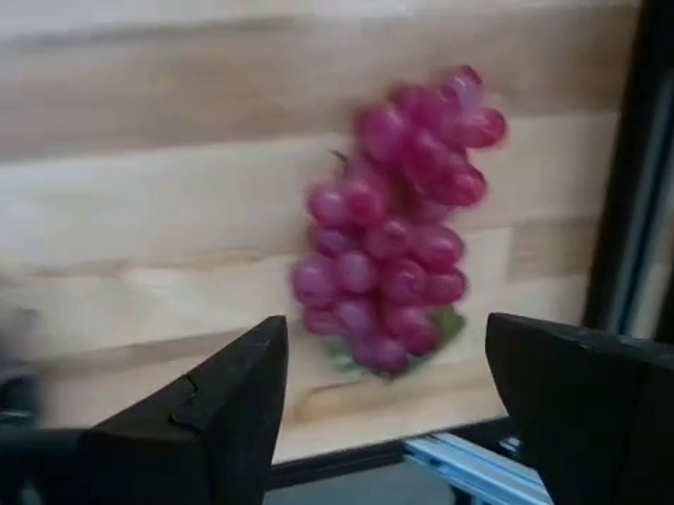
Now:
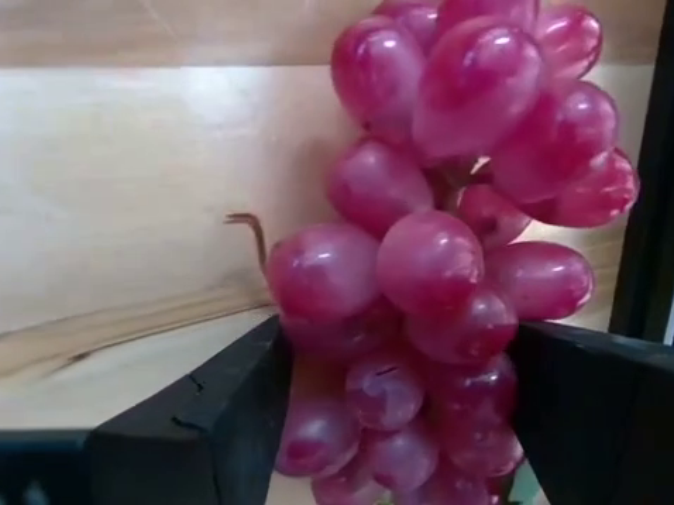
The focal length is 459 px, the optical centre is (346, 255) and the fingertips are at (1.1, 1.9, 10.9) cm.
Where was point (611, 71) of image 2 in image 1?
[581, 118]
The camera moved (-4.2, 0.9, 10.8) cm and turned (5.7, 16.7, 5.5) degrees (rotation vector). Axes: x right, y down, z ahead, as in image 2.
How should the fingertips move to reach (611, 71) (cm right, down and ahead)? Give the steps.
Same point in image 1: (581, 118)
Lens distortion: small
Corrected for the turn = (581, 118) rotated by (-5.7, -16.7, -5.5) degrees = (417, 163)
Parallax in x = 417 - 611 = -194 px
Pixels from centre = 417 - 346 = 71 px
Depth = (focal length * move right - pixels from centre * move ahead) / parallax = (459 * (-4.2) - 71 * 10.8) / (-194) = (-1927.8 - 766.8) / (-194) = -2694.6 / (-194) = 13.9 cm
Right of the camera = (x - centre x) * depth / focal length = (611 - 346) * 13.9 / 459 = 8.0 cm
Down from the camera = (y - centre y) * depth / focal length = (71 - 255) * 13.9 / 459 = -5.6 cm
From the fingertips = (right, down, depth) - fingertips = (8.0, -5.6, 13.9) - (1.1, 1.9, 10.9) = (6.9, -7.5, 3.0) cm
Would the fingertips close on that exact spot? no
